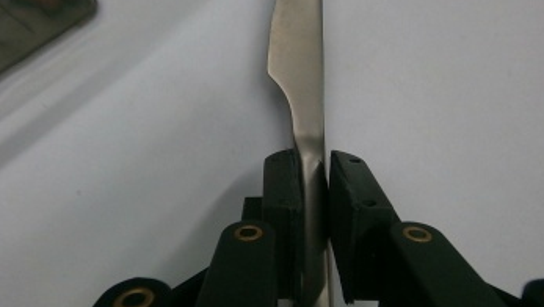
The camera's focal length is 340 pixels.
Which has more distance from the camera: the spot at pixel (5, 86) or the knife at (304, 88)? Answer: The spot at pixel (5, 86).
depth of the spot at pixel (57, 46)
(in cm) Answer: 14.1 cm.
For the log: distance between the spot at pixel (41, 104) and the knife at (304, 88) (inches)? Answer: 3.9 in.
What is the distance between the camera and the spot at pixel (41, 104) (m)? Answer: 0.130 m.
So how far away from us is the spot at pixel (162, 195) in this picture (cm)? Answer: 11.7 cm.
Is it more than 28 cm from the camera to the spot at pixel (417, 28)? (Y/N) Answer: N.
